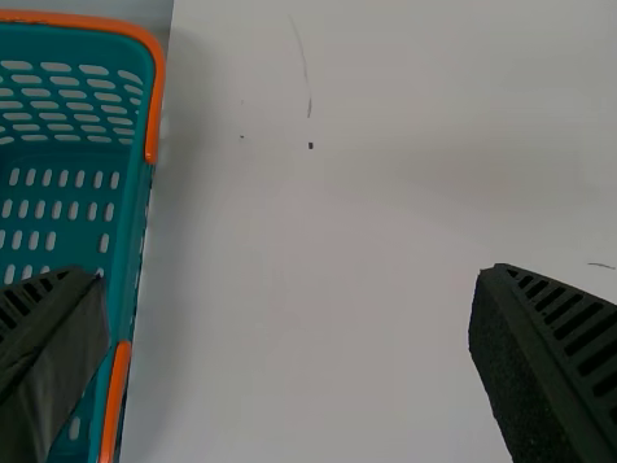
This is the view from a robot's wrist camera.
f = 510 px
Does the gap between the lens and the surface at <554, 13> exceed 10 inches?
=> yes
How much more remote from the camera is the surface at <590, 62> than the teal basket at <131, 244> (inches)?
=> 4.9
What depth does the camera see the surface at <401, 409> at (inches)?
=> 14.3
The surface at <395, 356> is how far from the camera (inches)?
=> 14.8
